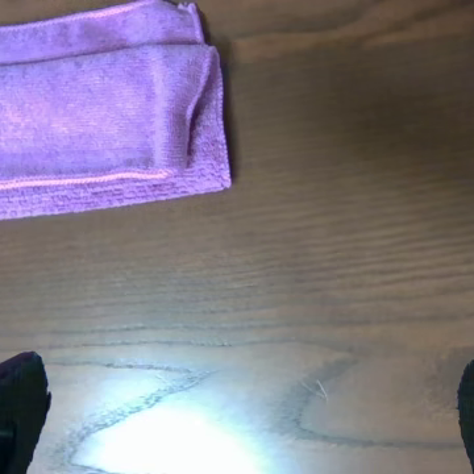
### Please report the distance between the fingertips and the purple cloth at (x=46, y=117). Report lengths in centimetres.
22.2

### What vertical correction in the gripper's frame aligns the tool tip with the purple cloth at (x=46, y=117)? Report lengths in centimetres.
up 3.0

